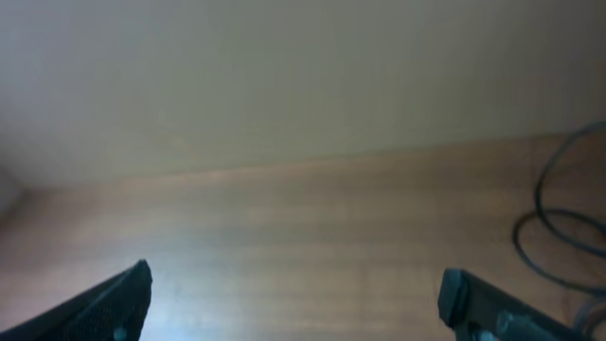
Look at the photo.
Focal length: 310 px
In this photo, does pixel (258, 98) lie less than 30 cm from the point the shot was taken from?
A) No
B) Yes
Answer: A
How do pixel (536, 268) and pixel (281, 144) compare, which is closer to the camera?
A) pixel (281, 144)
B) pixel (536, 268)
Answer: B
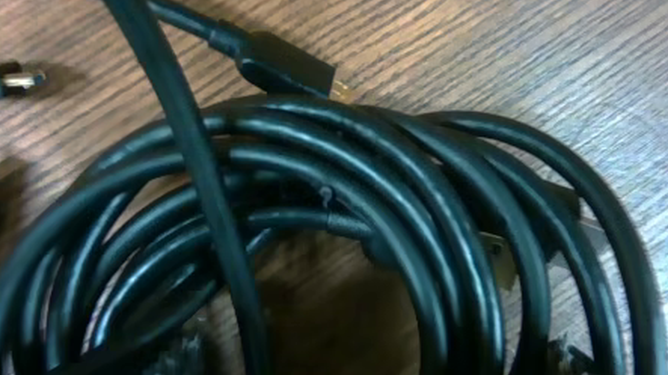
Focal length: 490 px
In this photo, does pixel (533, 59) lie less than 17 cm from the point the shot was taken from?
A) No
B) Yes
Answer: B
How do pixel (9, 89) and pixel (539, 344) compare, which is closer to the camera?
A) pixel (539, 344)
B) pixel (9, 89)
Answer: A
